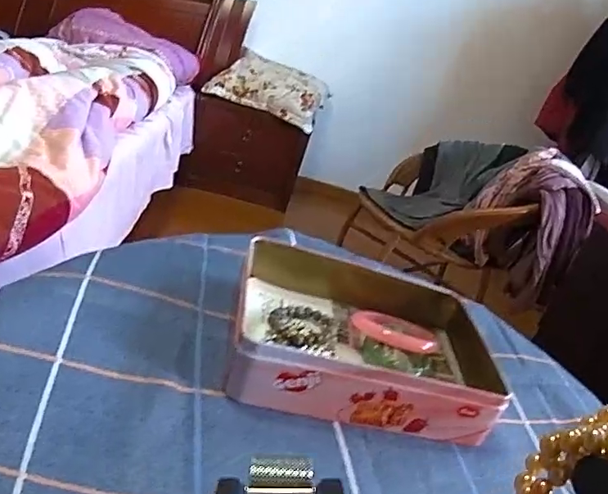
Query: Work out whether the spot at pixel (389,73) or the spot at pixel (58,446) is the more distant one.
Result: spot at pixel (389,73)
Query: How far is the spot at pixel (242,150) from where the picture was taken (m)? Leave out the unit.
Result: 2.18
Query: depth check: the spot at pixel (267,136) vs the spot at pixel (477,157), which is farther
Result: spot at pixel (267,136)
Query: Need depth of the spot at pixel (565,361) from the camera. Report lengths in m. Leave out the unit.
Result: 1.58
